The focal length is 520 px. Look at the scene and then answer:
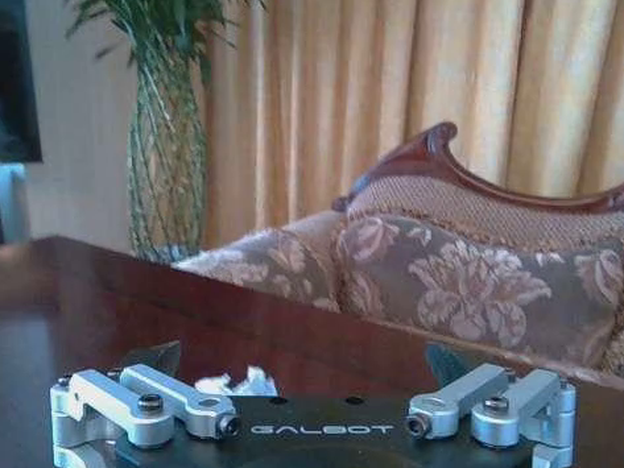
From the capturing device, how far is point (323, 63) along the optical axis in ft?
7.388

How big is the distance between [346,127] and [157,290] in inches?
74.91

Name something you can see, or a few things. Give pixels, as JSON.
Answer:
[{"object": "white crumpled scrap", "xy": [256, 382]}]

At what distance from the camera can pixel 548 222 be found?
1.355 m

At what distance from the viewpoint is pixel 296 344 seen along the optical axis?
14.21 inches

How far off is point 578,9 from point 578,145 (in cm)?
44.7

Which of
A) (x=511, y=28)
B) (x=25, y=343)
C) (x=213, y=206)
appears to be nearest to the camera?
(x=25, y=343)

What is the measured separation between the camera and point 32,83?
2.002m

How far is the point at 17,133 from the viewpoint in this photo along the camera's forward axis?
6.598ft

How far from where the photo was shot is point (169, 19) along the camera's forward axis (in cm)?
176.4

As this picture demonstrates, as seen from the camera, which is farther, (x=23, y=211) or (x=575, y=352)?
(x=23, y=211)

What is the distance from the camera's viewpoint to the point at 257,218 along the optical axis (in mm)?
2556

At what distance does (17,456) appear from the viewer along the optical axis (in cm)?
24.1

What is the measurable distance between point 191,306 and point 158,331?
0.162ft

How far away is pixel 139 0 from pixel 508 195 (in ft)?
4.445

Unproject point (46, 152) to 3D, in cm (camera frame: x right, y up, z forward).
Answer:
(-126.0, 39.0, 236.8)

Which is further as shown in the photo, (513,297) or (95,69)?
(95,69)

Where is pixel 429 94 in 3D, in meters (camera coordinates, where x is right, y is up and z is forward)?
(0.460, 0.553, 2.066)
